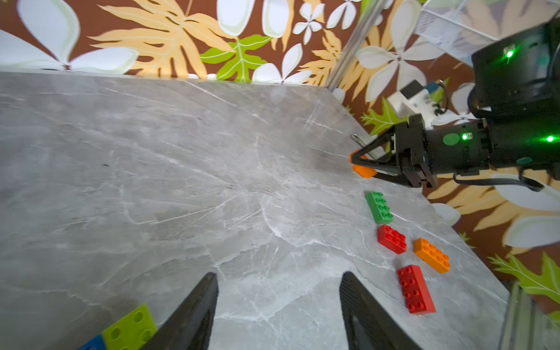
Judging by the camera view, is the green brick at (380, 209) within 10 in of the gripper's fingertips, straight-line?
no
If we moved the small orange block at (428, 253) instead of the camera, which way sideways would it need to go to be horizontally centred in the photo?
left
